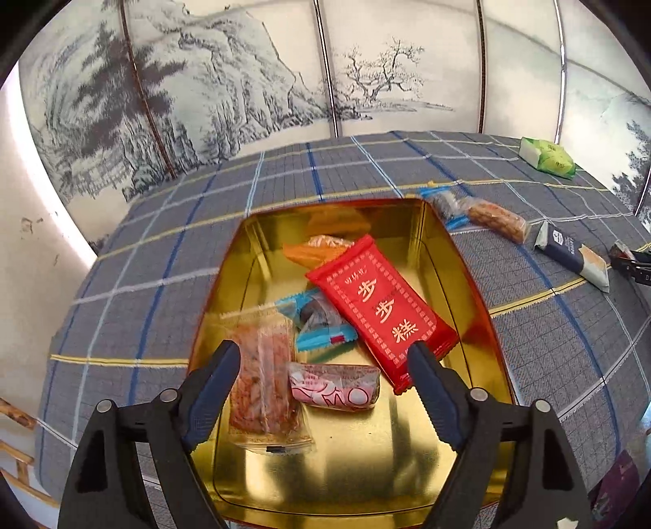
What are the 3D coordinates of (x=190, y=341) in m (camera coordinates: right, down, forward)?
(-0.120, 0.058, 0.197)

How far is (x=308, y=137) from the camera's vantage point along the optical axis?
0.630 metres

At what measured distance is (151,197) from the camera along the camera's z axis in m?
0.487

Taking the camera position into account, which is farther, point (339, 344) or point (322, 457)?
point (339, 344)

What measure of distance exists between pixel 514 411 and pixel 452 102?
0.837m

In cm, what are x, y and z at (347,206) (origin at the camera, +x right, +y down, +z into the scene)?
(2.1, -6.4, 22.1)

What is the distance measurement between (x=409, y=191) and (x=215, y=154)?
1.841 feet

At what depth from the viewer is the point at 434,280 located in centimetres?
20.8

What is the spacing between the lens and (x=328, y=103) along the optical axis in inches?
22.40

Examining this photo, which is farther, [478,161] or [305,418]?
[478,161]

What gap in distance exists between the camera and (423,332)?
0.520 ft

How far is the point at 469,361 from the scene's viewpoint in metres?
0.146

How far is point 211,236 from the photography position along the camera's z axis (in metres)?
0.304

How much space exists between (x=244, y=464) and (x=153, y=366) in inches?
4.96

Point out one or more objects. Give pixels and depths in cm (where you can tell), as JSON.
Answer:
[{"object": "blue candy", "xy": [317, 322], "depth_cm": 16.7}, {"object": "pink packet", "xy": [334, 387], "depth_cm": 12.7}, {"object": "red packet", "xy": [383, 309], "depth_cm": 17.0}, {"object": "gold tin", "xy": [460, 261], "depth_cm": 15.6}, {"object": "clear brown snack packet", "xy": [265, 391]}]

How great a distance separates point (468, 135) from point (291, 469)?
29.24 inches

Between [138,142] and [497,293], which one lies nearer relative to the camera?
[497,293]

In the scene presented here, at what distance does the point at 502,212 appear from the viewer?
0.238 metres
